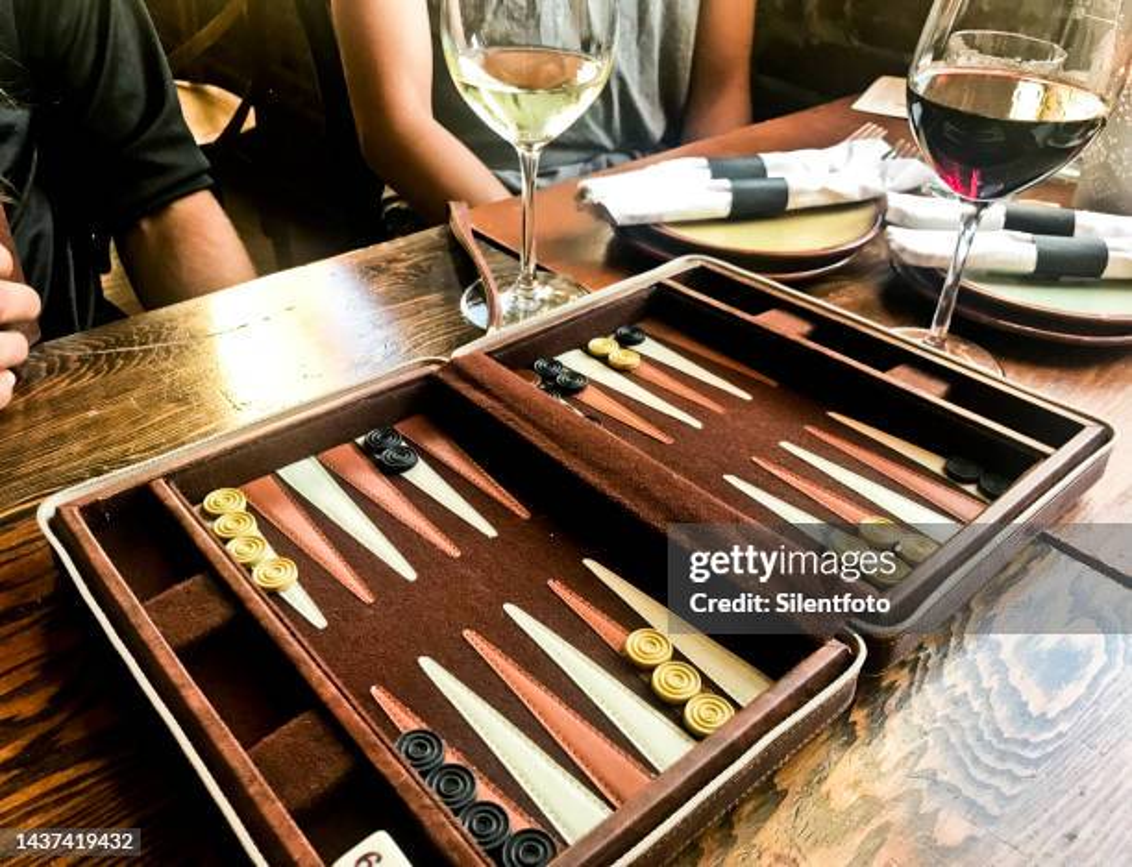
[request] Guess the length of the white wine at 528,89. (Unit: centimetres)
[reply] About 7.6 centimeters.
[request] Estimate the physical length of the rolled napkin at 761,193 from the picture. (Unit: centimetres)
[reply] About 20.2 centimeters.
[request] Need to know how long the red wine at 999,128 is before moving on. (Unit: centimetres)
[reply] About 8.9 centimeters.
[request] The rolled napkin at 761,193 or the white wine at 528,89: which one is farther away from the camera?
[reply] The rolled napkin.
